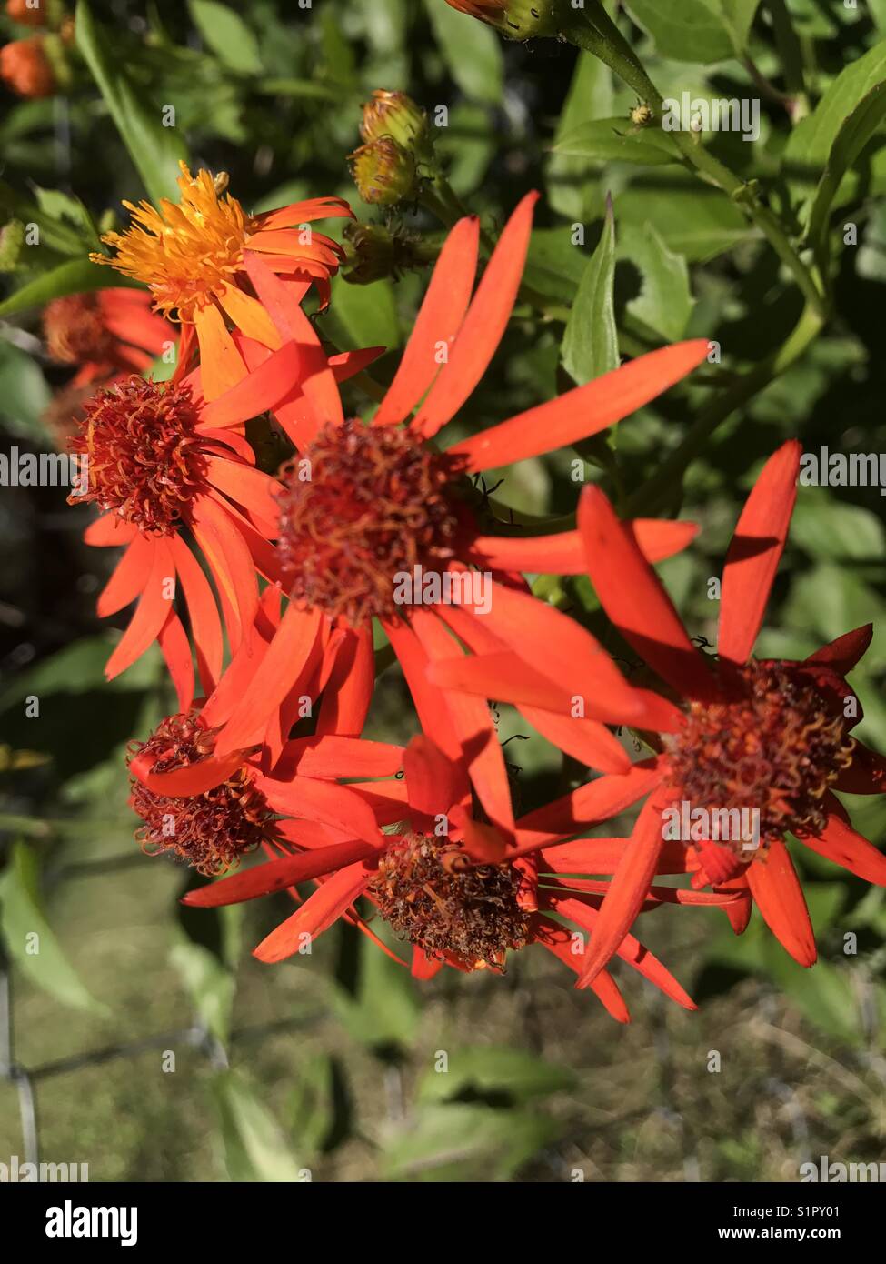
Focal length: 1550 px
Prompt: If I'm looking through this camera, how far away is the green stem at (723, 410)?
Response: around 14.1cm

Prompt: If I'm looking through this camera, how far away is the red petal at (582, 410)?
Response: around 11.6cm

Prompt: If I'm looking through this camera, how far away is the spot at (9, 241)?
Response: around 14.7cm

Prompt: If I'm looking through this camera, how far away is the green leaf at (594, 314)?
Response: around 12.8cm

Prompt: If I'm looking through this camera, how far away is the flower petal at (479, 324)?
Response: around 11.8cm

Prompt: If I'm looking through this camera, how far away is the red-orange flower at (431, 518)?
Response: around 12.1cm

